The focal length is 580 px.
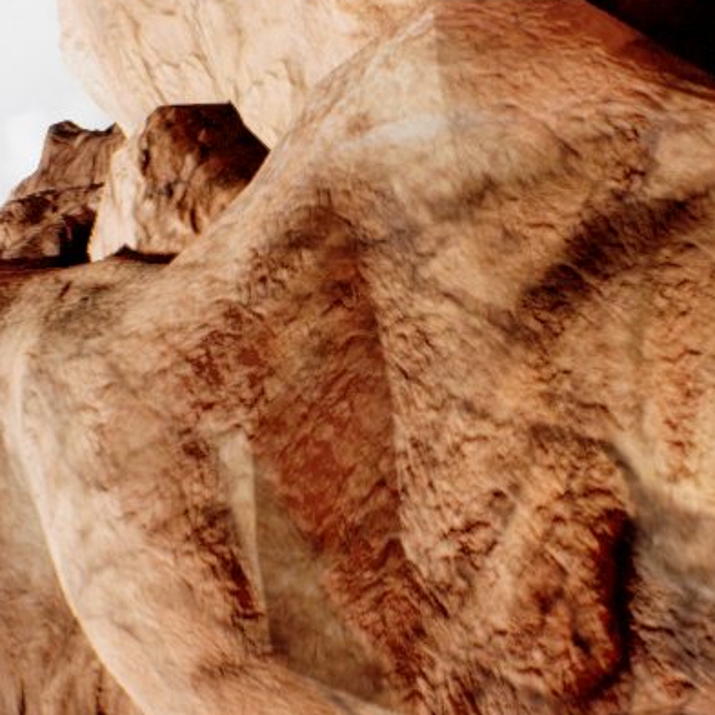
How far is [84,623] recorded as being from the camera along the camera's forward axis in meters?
5.27

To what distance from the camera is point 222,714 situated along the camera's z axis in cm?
490

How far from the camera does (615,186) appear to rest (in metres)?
3.91

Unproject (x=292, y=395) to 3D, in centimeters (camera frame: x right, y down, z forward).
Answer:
(-49, 27, 464)

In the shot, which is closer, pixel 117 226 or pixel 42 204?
pixel 117 226

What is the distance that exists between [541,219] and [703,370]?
1.48 meters

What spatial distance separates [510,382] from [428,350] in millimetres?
677

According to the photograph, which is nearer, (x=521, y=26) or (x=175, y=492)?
(x=521, y=26)

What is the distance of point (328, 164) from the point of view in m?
4.44

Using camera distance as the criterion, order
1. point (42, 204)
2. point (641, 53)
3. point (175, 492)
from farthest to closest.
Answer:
1. point (42, 204)
2. point (175, 492)
3. point (641, 53)

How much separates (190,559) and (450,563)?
1.89m

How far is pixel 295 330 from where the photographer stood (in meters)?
4.72

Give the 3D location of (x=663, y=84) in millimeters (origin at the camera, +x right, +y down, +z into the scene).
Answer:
(2155, -1924, 3759)

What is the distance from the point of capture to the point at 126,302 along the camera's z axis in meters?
5.45

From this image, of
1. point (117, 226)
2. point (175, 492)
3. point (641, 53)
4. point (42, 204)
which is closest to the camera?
point (641, 53)

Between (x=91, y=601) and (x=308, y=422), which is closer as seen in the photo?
(x=308, y=422)

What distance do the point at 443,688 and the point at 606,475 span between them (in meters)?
1.80

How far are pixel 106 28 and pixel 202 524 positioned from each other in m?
11.7

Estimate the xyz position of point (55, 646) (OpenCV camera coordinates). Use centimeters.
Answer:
(-337, 321, 728)

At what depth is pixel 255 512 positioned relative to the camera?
14.5 feet

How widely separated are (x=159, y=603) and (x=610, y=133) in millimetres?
4763

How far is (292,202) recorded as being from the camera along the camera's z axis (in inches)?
181

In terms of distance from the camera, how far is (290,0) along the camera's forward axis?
698 cm
